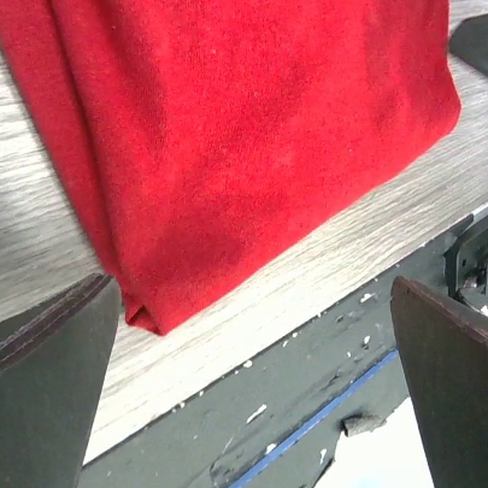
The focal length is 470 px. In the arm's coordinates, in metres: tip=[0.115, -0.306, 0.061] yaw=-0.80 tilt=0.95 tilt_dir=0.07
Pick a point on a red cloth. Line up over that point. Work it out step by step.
Red cloth: pixel (222, 90)
Where the gripper would land: (188, 266)
Offset right in the picture ≈ 0.019 m
Offset up in the picture ≈ 0.064 m
Picture right, in the arm's axes = (cos(yaw), sin(yaw)) = (cos(-0.80), sin(-0.80)) = (0.697, -0.717)
Picture up, in the arm's axes = (-sin(yaw), cos(yaw)) = (0.717, 0.697)
Move = offset right × picture right + offset up × picture up = 0.019 × (0.697, -0.717) + 0.064 × (0.717, 0.697) = (0.059, 0.031) m
New position = tip + move = (0.115, -0.306) + (0.059, 0.031) = (0.174, -0.275) m
Length of the move = √(0.059² + 0.031²) = 0.067 m
Already lined up (within 0.02 m)? 0.067 ≥ 0.02, so no
